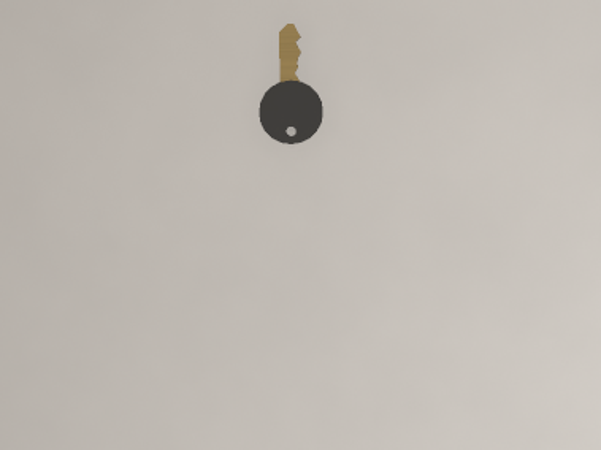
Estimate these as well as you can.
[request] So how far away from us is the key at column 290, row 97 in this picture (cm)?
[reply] 34.3 cm.
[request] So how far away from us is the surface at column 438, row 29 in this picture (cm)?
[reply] 33.9 cm.
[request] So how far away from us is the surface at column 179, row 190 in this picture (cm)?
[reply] 35.4 cm.
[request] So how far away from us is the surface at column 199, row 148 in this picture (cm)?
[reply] 35.1 cm.
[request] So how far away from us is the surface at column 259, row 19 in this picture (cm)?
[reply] 34.2 cm.
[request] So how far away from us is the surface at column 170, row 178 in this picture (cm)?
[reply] 35.3 cm.
